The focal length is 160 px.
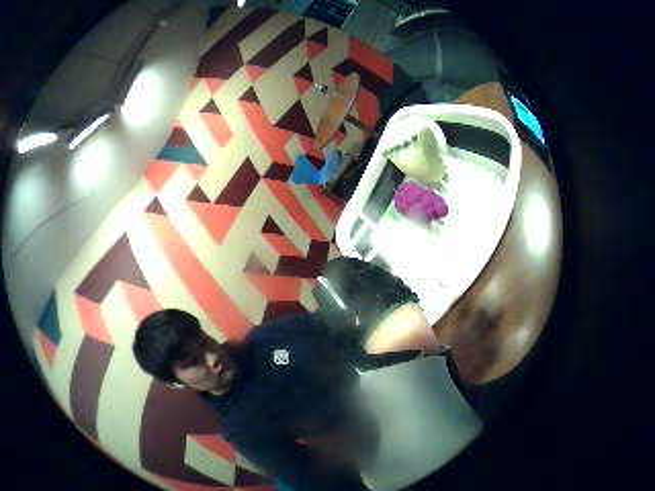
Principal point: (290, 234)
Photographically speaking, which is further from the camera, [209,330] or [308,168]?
[308,168]

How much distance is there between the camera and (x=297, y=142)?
7.423ft

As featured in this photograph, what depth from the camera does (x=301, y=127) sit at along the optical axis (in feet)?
7.221

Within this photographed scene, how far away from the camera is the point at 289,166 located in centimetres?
232.3

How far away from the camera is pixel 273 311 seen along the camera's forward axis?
50.87 inches

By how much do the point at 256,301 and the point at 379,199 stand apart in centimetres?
125.6

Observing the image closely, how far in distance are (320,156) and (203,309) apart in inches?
101.43

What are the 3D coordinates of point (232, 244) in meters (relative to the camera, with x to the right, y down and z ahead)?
(-0.582, 0.097, 1.525)

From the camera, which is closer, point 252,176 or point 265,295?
point 265,295

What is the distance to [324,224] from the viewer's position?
87.55 inches

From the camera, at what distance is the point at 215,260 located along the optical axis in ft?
4.475

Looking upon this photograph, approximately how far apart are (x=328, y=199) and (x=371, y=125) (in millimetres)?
1534

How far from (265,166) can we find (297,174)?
2.036ft

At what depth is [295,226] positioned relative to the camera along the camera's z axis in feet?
6.565

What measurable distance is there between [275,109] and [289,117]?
0.260 metres

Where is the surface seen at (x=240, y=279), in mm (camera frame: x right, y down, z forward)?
(-450, 401, 1354)

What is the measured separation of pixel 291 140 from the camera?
2.234 m

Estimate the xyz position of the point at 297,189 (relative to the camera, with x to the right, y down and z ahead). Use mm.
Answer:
(106, -686, 2332)

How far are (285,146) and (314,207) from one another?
1.055 m

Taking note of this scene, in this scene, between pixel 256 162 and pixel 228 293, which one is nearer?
pixel 228 293

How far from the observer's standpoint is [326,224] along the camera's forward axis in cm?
223.9
